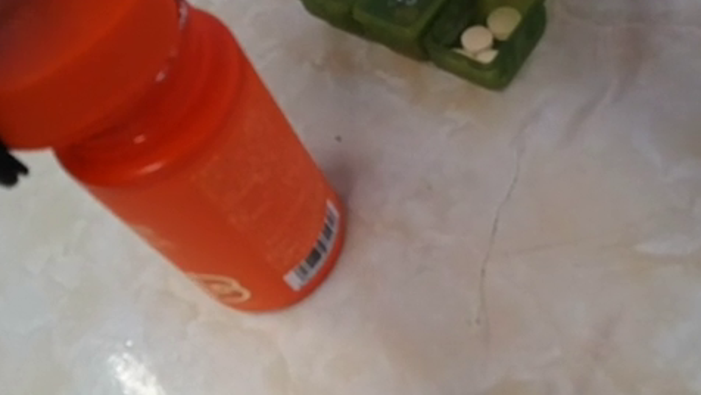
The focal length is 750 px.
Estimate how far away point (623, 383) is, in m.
0.20
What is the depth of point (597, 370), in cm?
20.1
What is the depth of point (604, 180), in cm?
22.9
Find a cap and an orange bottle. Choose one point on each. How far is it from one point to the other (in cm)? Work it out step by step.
Cap: pixel (62, 33), depth ≈ 13.2 cm
Orange bottle: pixel (80, 56), depth ≈ 12.9 cm
Offset across the image ≈ 0.7 cm
Depth offset = 13.2 - 12.9 = 0.3 cm
Straight-line distance = √(offset across the image² + depth offset²) = √(0.7² + 0.3²) = 0.8 cm
